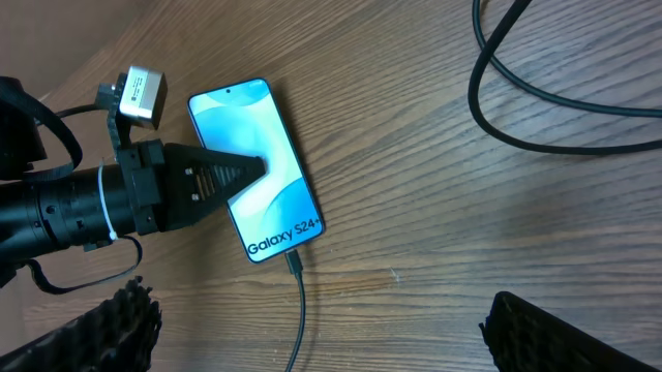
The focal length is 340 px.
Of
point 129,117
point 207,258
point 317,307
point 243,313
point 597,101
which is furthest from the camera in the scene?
point 207,258

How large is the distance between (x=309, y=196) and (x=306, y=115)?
80 mm

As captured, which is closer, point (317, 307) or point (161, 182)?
point (161, 182)

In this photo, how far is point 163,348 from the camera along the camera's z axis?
0.468 metres

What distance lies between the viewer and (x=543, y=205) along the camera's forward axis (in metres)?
0.232

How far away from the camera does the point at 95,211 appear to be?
0.238 m

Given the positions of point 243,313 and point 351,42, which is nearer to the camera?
point 351,42

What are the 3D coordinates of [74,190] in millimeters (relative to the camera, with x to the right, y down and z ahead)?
(-180, 4, 237)

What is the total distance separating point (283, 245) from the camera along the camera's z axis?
0.306 m

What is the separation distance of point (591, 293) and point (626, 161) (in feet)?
0.292

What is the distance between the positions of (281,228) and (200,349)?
0.801 ft

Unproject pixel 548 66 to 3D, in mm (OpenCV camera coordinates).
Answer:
(150, -80, 226)

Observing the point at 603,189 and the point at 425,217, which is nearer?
the point at 603,189

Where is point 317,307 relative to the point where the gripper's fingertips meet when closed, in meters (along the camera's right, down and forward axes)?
(-0.011, 0.087, 0.238)

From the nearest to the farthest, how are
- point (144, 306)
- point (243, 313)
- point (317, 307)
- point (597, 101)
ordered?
point (144, 306)
point (597, 101)
point (317, 307)
point (243, 313)

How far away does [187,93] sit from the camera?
413 millimetres

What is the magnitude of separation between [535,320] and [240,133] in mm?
269

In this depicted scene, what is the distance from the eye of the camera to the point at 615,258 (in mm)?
214

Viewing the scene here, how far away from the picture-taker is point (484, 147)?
0.249 metres

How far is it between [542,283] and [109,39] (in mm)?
616

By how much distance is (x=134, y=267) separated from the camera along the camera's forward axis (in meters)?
0.487

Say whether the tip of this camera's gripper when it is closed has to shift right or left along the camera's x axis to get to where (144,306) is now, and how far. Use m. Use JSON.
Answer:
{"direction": "left", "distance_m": 0.047}

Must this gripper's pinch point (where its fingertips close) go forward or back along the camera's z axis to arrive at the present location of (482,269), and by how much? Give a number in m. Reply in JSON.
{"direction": "forward", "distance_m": 0.159}

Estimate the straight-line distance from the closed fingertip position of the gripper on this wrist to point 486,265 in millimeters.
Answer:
200

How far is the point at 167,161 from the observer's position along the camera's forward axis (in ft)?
0.843

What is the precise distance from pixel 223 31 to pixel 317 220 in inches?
9.49

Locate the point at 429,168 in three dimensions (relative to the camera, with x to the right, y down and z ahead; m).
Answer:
(0.082, -0.013, 0.270)
